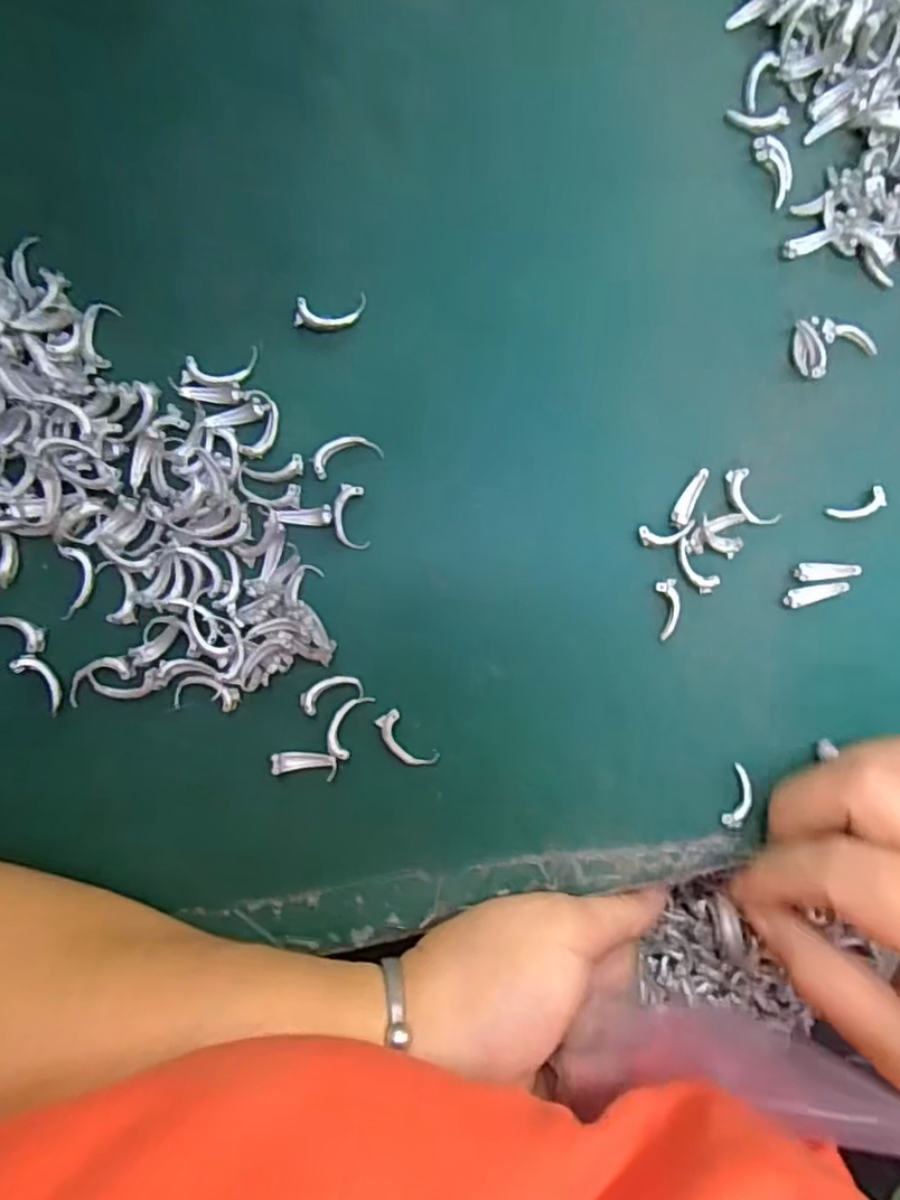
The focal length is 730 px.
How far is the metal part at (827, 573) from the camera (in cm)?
24.5
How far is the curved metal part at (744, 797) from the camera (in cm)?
24.4
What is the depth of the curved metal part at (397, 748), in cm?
23.9
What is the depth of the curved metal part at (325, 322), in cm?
23.8
